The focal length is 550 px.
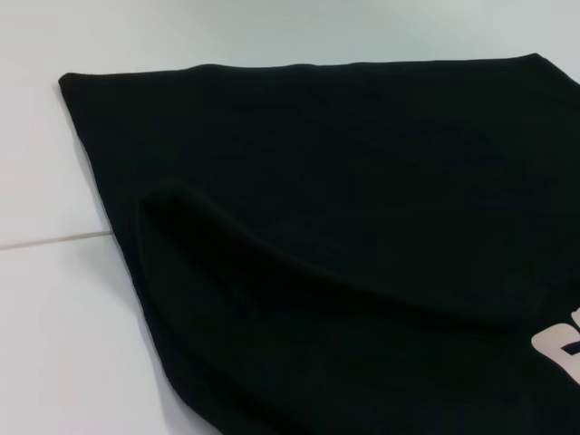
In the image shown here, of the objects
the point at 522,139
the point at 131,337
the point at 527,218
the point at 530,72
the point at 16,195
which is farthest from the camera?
the point at 530,72

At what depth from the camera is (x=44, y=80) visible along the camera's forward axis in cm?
42.2

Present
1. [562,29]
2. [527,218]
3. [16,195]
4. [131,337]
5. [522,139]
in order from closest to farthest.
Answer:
[131,337] < [16,195] < [527,218] < [522,139] < [562,29]

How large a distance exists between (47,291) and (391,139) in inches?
11.02

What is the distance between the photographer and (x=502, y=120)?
1.640ft

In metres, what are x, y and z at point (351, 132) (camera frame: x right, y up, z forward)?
(0.053, 0.069, 0.436)

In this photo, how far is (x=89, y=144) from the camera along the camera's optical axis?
1.200 ft

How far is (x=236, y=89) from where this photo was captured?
1.495ft

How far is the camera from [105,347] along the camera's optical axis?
9.81 inches

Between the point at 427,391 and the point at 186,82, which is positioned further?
the point at 186,82

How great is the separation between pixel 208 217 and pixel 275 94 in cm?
19.8

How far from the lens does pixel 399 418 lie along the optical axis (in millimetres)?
243

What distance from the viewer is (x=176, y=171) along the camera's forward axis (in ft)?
1.174

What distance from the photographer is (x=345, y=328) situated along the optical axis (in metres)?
0.278

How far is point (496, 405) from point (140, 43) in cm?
40.5

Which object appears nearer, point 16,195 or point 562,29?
point 16,195

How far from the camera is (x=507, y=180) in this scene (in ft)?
1.375

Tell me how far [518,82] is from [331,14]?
0.732 feet

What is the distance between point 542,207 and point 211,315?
0.261 meters

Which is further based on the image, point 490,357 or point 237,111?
point 237,111

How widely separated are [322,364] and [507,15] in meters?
0.692

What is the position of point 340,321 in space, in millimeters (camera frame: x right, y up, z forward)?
(29, -51, 281)

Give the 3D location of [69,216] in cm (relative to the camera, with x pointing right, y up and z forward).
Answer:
(-12.1, 0.2, 31.3)
